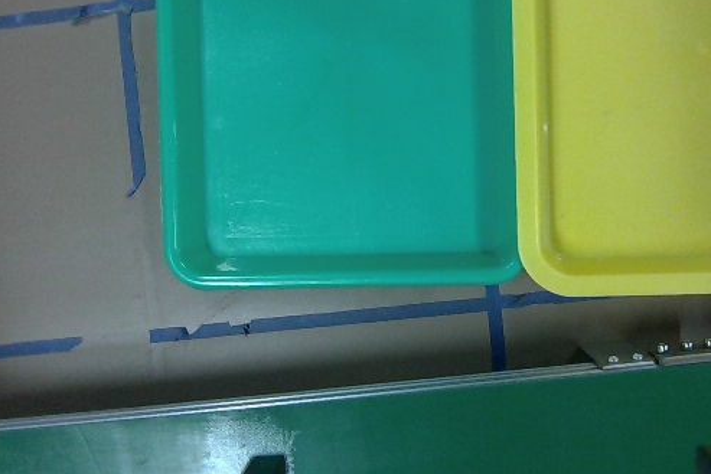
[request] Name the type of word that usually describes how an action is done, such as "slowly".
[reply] That type of word is an adverb.
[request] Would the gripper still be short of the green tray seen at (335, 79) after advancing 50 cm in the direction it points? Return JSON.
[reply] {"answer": false}
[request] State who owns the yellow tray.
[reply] I can't tell from the photo who owns the yellow tray.
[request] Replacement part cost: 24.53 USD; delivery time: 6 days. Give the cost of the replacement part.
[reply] The replacement part costs 24.53 USD.
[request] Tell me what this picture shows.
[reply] The picture shows an empty green tray next to a yellow tray on a brownish-grey surface marked with blue tape, with a shiny green panel along the bottom edge.
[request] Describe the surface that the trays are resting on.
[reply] They rest on a flat brownish-grey surface marked with strips of blue tape.
